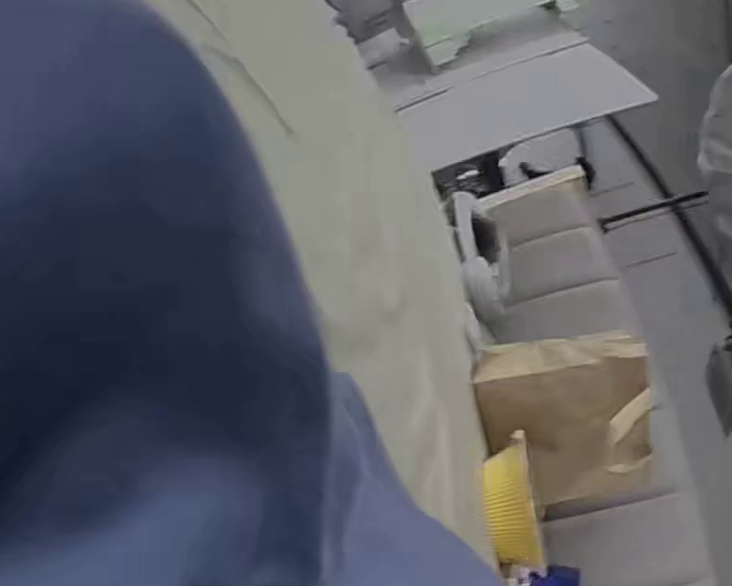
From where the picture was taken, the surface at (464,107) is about 337 cm away.
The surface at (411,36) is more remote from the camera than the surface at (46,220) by 382 cm.
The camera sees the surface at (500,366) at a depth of 72 cm.
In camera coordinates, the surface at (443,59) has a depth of 378 cm.
